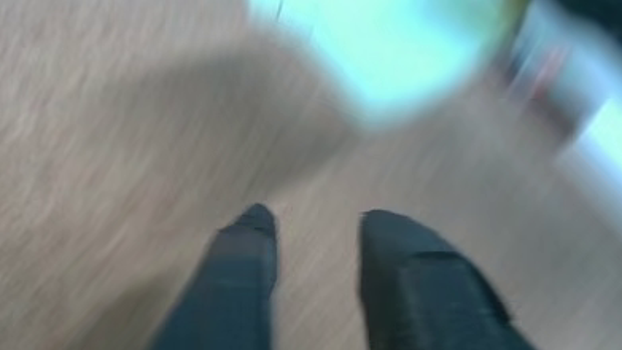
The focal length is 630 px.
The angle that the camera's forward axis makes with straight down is 56 degrees.
